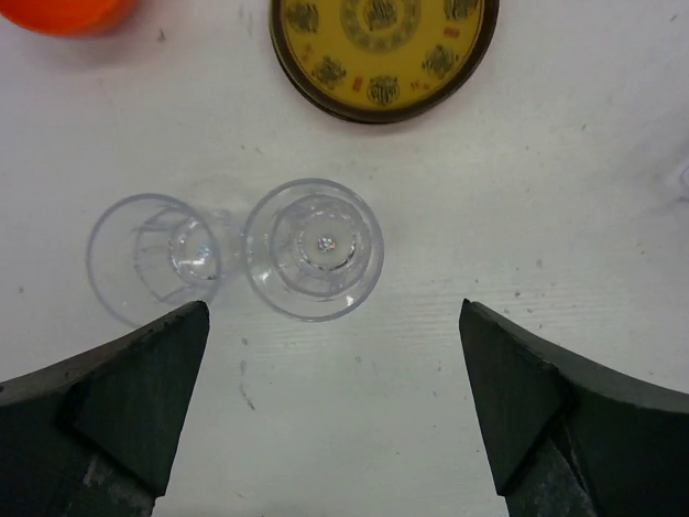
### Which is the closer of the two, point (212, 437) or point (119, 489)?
point (119, 489)

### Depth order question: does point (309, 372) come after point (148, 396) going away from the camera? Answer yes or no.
Yes

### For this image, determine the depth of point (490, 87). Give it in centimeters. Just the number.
31.5

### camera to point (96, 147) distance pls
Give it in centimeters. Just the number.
34.3

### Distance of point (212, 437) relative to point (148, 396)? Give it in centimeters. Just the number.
28.7

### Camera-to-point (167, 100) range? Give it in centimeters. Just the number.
33.5

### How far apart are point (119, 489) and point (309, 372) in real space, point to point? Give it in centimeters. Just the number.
25.9

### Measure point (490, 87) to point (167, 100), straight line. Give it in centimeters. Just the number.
24.6

